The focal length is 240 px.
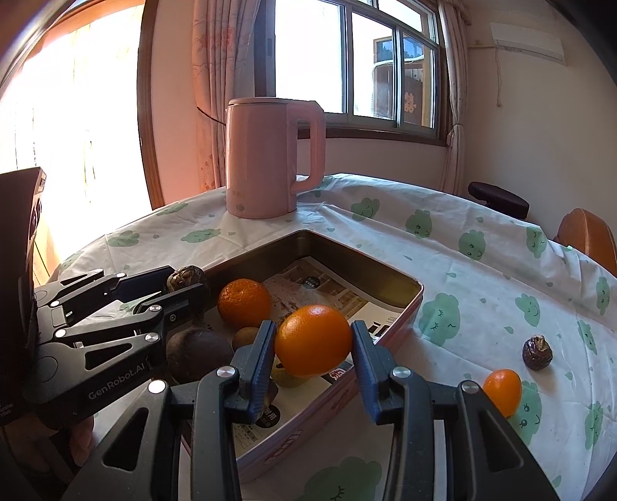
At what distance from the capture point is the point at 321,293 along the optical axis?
23.8 centimetres

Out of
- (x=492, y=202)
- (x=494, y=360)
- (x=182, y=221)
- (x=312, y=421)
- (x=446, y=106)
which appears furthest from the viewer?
(x=446, y=106)

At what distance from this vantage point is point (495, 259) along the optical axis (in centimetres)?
27.1

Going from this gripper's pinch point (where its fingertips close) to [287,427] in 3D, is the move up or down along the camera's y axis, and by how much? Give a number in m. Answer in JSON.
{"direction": "down", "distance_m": 0.038}

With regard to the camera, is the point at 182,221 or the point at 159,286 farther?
the point at 182,221

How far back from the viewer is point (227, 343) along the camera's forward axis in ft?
0.485

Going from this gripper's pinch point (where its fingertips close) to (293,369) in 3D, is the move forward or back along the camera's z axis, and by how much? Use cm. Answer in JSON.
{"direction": "back", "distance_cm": 2.7}

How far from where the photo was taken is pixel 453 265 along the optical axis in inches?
10.93

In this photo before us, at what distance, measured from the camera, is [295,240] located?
0.852 feet

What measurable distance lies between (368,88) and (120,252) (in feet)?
5.541

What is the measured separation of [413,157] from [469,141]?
2.780 ft

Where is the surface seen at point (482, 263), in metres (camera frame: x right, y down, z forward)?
(0.254, -0.004, 0.283)

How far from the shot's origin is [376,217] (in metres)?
0.376

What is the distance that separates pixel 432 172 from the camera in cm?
183.7

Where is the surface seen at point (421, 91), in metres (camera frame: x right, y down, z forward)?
(0.973, -1.534, 1.495)

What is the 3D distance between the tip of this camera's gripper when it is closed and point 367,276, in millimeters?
112

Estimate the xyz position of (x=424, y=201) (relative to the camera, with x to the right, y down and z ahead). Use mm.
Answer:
(186, -105, 347)

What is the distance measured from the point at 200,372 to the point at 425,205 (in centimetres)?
37.3

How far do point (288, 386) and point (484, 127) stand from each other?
261.2 cm

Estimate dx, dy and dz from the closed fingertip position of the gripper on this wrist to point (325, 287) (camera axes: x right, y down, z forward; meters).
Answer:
(0.013, -0.014, 0.116)

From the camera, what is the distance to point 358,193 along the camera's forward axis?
40.2 cm

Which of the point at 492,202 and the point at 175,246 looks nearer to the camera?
the point at 175,246

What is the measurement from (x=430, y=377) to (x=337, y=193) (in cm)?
34.9

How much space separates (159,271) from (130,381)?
0.345ft

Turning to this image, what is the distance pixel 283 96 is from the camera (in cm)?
101.8

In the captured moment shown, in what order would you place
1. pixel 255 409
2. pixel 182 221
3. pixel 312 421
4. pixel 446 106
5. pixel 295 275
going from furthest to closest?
1. pixel 446 106
2. pixel 182 221
3. pixel 295 275
4. pixel 312 421
5. pixel 255 409

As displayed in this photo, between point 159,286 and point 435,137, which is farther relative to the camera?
point 435,137
